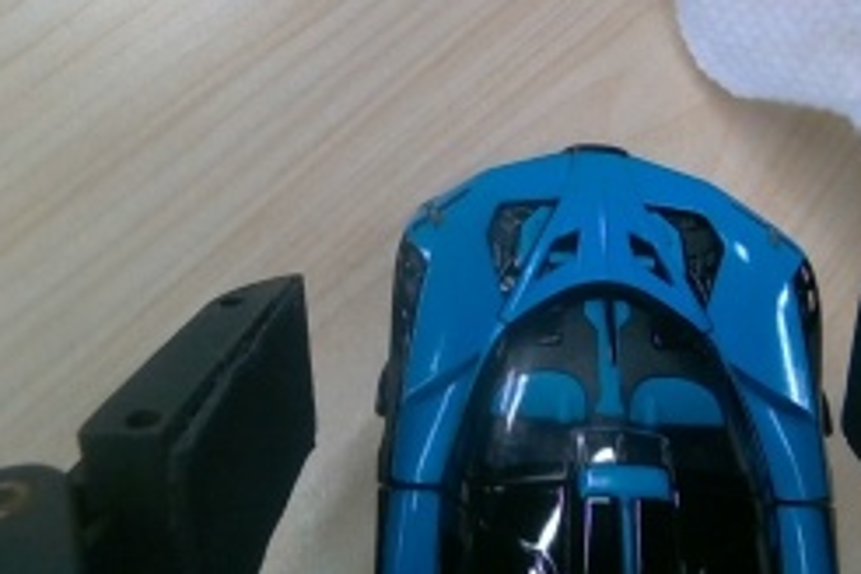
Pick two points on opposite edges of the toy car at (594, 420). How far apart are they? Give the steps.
True size ≈ 6.3 cm
Endpoints: (386, 420), (824, 420)
Size in the image = 824 − 386 = 438 px
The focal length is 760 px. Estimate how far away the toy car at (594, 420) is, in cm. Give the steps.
Depth = focal length × true size ÷ size in the image = 760 × 6.3 ÷ 438 = 10.9 cm
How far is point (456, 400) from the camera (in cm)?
11.0
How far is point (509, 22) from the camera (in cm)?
16.8
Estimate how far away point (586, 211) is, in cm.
12.7
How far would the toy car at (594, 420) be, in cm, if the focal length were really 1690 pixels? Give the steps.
Depth = focal length × true size ÷ size in the image = 1690 × 6.3 ÷ 438 = 24.3 cm
